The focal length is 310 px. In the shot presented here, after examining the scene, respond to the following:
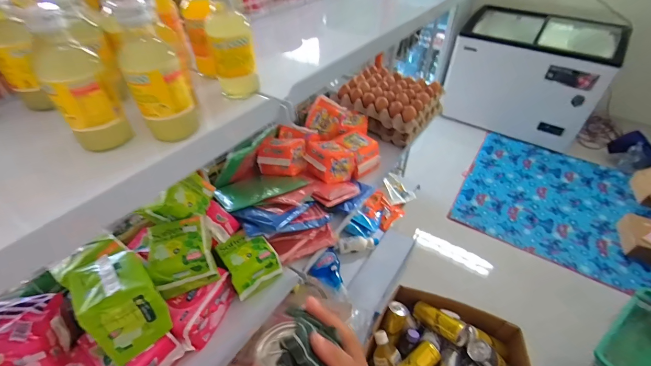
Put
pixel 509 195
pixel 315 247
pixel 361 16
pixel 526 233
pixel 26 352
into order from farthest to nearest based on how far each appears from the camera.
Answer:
pixel 509 195
pixel 526 233
pixel 361 16
pixel 315 247
pixel 26 352

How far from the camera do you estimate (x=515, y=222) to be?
1890 mm

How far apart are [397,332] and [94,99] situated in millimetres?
810

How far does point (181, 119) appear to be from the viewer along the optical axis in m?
0.318

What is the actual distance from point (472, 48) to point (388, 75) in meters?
1.617

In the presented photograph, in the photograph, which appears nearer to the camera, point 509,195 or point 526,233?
point 526,233

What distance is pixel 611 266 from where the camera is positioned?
1659mm

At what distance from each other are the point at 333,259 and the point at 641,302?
130.4cm

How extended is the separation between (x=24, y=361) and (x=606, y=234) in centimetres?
247.8

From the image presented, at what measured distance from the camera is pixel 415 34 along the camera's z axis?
1.380 meters

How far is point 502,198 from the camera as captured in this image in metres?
2.025

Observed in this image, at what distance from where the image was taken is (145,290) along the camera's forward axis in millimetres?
434

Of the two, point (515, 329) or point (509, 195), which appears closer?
point (515, 329)

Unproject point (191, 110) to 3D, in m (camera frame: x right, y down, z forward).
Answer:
(-0.140, -0.076, 0.326)

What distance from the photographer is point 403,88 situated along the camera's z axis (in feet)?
3.353

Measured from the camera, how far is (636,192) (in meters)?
2.116

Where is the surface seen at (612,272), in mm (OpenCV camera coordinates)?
(1500, 470, 1633)

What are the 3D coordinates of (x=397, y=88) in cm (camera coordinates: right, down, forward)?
(23.7, -31.1, 102.1)

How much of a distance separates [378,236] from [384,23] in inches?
31.14

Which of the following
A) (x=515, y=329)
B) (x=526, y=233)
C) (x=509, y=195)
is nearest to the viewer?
(x=515, y=329)

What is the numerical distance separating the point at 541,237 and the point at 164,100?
6.952ft

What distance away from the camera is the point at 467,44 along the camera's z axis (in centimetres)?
234.8
